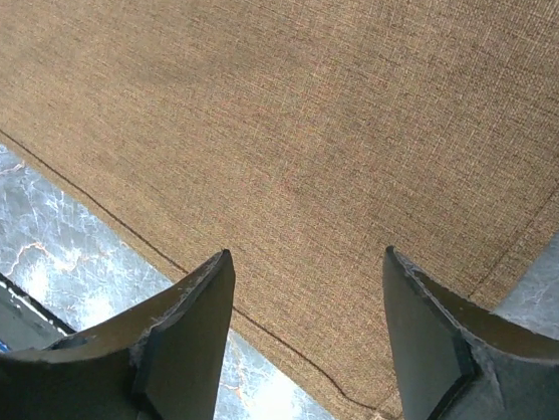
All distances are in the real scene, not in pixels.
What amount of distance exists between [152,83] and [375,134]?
0.134 metres

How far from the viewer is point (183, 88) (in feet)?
0.779

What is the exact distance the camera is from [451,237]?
6.95 inches

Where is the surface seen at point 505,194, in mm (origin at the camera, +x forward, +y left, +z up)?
(163, -88, 6)

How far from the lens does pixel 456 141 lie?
0.556 ft

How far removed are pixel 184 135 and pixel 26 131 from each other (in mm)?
152

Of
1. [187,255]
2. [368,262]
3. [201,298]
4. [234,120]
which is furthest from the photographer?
[187,255]

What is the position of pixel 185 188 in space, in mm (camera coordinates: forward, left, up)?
(249, 52, 12)

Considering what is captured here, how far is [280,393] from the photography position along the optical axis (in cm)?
24.0

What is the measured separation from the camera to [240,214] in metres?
0.231

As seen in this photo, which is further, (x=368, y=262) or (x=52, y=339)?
(x=52, y=339)

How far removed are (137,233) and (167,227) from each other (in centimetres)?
2.7

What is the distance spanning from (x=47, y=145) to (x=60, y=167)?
0.064ft

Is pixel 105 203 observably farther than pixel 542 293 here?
Yes

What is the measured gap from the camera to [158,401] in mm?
78

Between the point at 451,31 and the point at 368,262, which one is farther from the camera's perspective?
the point at 368,262

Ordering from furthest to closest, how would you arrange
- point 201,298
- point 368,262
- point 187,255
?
point 187,255, point 368,262, point 201,298

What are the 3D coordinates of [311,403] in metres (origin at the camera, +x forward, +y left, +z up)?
(0.230, -0.018, -0.103)

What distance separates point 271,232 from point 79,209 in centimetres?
15.8

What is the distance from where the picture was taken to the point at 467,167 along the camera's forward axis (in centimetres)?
16.9

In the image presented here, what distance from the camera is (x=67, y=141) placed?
298mm

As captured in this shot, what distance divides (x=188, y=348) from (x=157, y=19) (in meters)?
0.201

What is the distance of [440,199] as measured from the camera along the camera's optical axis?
17.6cm
